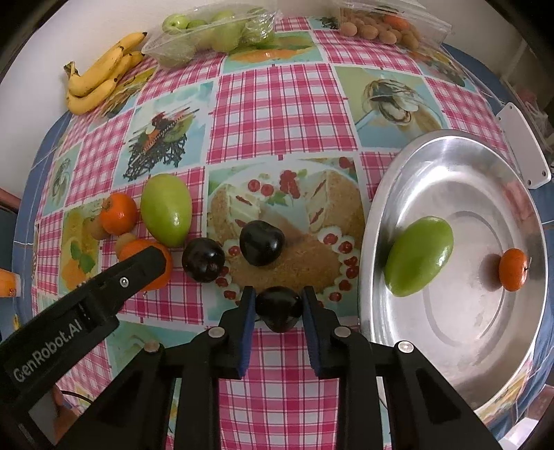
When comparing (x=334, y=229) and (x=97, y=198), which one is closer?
(x=334, y=229)

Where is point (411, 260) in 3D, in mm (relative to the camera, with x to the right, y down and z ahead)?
(76, 13, 102)

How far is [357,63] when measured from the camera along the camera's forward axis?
6.51 inches

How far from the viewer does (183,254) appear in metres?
0.129

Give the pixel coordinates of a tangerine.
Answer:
(514, 268)

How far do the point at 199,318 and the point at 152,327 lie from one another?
4.8cm

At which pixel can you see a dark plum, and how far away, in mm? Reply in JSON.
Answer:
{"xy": [279, 307], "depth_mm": 110}

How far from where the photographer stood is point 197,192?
157 millimetres

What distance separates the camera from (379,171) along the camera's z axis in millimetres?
143

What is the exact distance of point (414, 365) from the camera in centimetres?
5.4

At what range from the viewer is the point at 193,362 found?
60 mm

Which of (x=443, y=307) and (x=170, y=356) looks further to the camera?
(x=443, y=307)

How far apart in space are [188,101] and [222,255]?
175mm

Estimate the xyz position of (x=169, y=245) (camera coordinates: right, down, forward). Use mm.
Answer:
(-74, 5, 135)

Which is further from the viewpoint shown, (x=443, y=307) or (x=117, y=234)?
(x=117, y=234)

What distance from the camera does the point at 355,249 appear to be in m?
0.135

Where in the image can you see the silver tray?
[484, 345]

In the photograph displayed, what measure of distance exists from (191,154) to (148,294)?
4.85 inches

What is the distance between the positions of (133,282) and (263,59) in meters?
0.253

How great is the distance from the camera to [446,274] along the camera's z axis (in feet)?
0.395

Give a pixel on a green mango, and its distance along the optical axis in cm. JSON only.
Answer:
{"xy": [420, 256], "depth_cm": 10.0}
